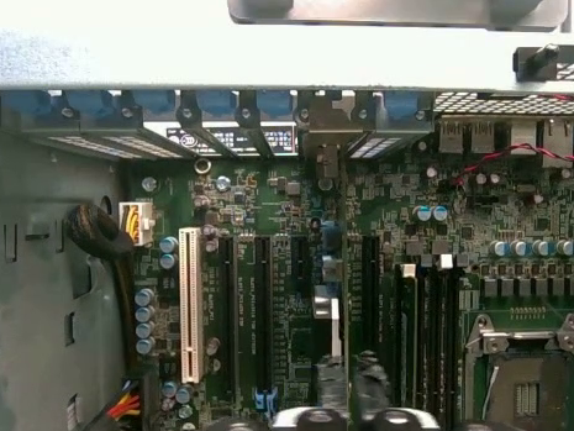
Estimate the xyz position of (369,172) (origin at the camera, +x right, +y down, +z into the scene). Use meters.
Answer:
(0.048, -0.025, 0.279)

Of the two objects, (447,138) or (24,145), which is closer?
(24,145)

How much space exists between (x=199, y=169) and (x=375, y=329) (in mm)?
136

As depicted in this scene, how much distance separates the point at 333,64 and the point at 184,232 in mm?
163

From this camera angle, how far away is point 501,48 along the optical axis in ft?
0.421

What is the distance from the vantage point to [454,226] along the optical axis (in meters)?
0.277

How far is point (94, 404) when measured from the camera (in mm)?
246

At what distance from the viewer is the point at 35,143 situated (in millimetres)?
198

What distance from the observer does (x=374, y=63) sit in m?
0.129

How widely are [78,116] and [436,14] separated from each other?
218mm

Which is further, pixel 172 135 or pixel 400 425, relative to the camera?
pixel 172 135

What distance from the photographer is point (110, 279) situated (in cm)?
27.2

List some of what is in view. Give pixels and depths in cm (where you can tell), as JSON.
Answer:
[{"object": "motherboard", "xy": [525, 237], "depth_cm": 27.6}, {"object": "gpu", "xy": [328, 298]}]

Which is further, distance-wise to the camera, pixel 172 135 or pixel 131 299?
pixel 131 299

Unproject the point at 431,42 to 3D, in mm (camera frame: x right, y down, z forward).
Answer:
(39, -46, 128)

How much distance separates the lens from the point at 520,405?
0.908 ft

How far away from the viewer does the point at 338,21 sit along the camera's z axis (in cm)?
29.3

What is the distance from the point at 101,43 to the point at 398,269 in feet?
0.627
